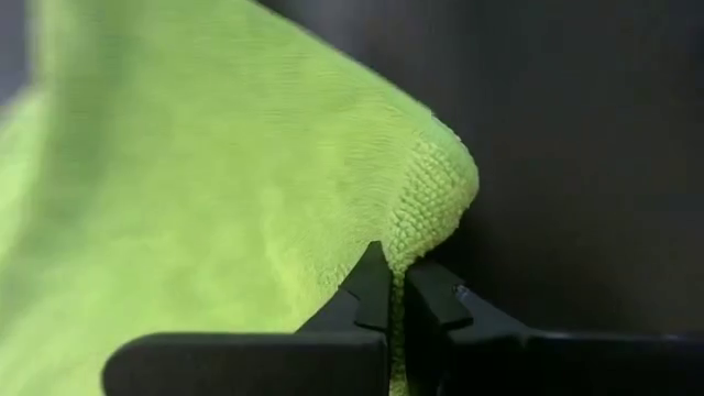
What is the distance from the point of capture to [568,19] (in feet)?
0.540

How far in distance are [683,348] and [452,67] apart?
16.6 cm

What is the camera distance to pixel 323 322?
6.1 centimetres

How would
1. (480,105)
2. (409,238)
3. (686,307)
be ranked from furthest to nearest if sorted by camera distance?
(480,105)
(686,307)
(409,238)

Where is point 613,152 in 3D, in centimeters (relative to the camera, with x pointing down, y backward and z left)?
(-2.1, -14.8, -10.8)

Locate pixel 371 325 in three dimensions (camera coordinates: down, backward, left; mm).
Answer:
(21, -61, -3)

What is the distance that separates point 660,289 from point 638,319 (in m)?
0.014

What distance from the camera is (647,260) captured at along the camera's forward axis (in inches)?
5.39

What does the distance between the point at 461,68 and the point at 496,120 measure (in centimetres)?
3.3

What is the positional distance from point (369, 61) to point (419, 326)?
159 mm

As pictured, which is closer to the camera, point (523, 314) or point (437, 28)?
point (523, 314)

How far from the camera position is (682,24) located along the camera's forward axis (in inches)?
5.87

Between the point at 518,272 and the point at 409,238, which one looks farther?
the point at 518,272

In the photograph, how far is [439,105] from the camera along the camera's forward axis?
0.578 ft

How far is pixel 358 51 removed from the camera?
7.73 inches

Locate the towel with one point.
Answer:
(220, 198)

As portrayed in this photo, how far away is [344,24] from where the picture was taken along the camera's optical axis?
202 millimetres

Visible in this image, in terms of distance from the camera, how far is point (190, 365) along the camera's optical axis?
1.38 inches
